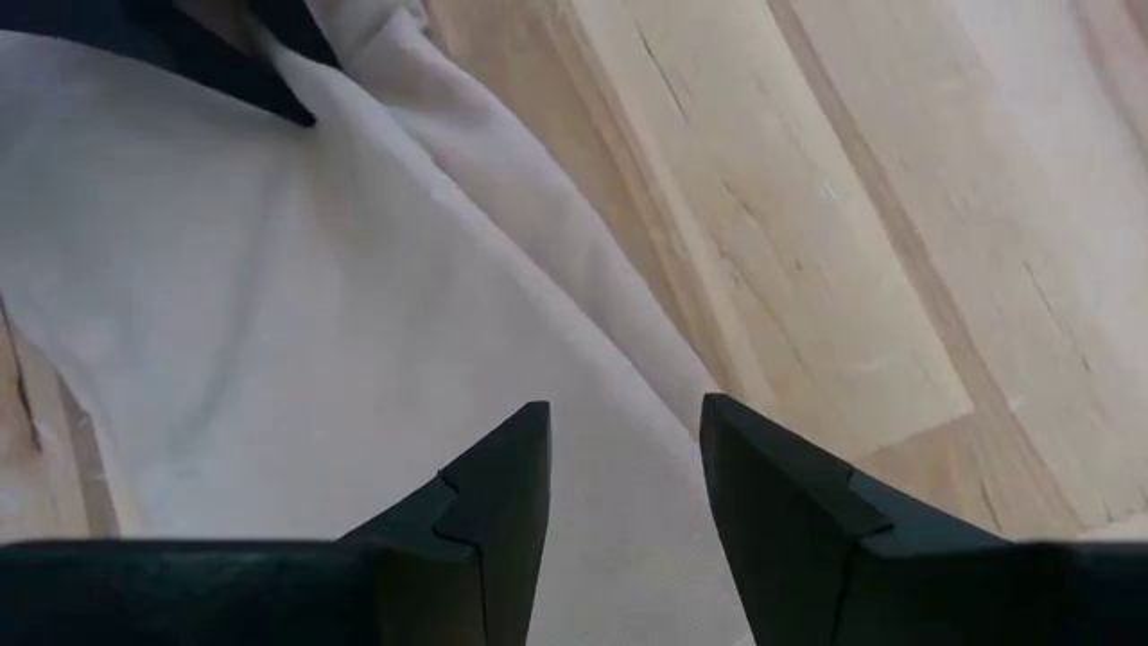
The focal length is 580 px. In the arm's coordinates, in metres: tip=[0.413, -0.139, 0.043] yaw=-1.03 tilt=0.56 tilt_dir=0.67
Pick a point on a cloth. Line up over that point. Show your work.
Cloth: at (300, 296)
Going straight down, the gripper lands at: (632, 436)
Offset right in the picture ≈ -0.091 m
Offset up in the picture ≈ 0.038 m
Picture right, in the arm's axes = (cos(yaw), sin(yaw)) = (cos(-1.03), sin(-1.03)) = (0.515, -0.857)
Picture up, in the arm's axes = (-sin(yaw), cos(yaw)) = (0.857, 0.515)
Move = offset right * picture right + offset up * picture up = -0.091 * (0.515, -0.857) + 0.038 * (0.857, 0.515) = (-0.014, 0.098) m
New position = tip + move = (0.413, -0.139) + (-0.014, 0.098) = (0.399, -0.041) m
Distance to move = sqrt((-0.014)^2 + 0.098^2) = 0.099 m
Lined up before the move (within 0.02 m)? 0.099 >= 0.02, so no
